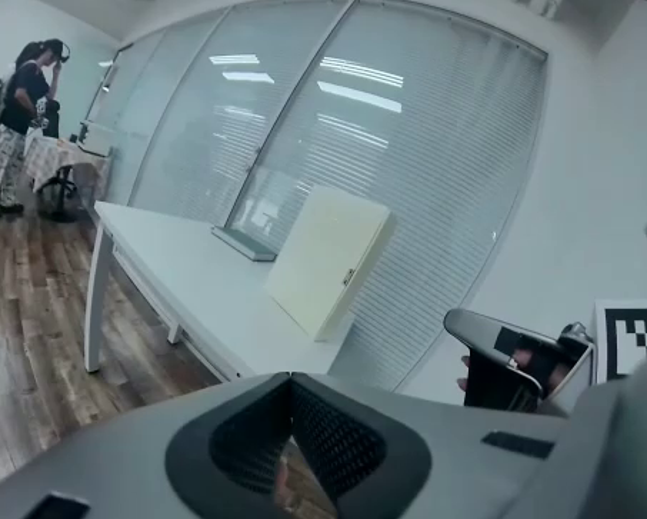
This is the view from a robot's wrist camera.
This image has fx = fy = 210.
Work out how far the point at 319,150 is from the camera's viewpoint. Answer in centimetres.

88.8

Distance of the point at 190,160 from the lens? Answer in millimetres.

1086

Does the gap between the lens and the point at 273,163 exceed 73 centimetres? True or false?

true

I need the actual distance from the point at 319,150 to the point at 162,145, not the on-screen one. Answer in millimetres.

1196

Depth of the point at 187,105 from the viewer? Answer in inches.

44.0

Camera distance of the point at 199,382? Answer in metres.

0.883

